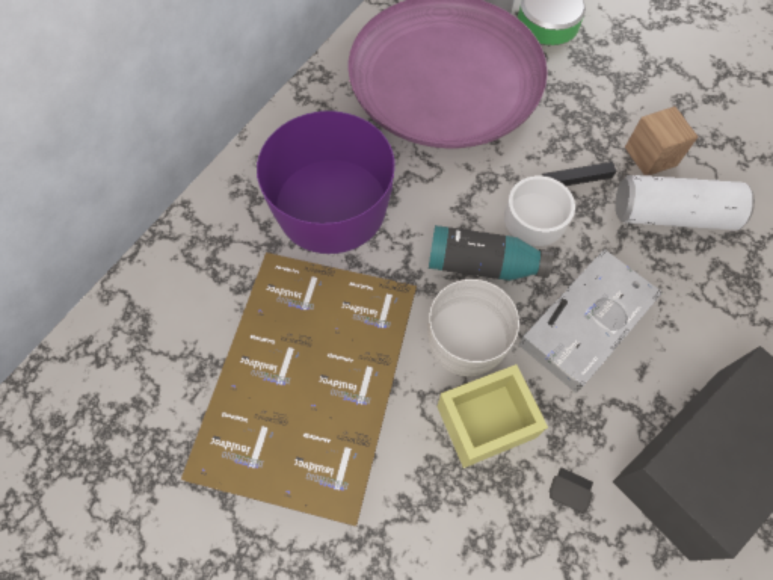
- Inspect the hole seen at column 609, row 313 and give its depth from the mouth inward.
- 0.8 cm
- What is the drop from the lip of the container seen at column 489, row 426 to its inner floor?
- 4.0 cm
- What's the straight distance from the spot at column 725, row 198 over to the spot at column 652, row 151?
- 9.5 cm
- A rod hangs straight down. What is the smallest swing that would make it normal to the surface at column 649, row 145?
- 89 deg
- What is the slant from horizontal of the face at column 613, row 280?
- 0 deg
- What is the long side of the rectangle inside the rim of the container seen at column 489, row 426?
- 6.3 cm
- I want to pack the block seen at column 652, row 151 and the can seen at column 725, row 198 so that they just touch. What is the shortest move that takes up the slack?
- 2.4 cm
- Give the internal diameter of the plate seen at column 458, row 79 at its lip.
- 24.8 cm
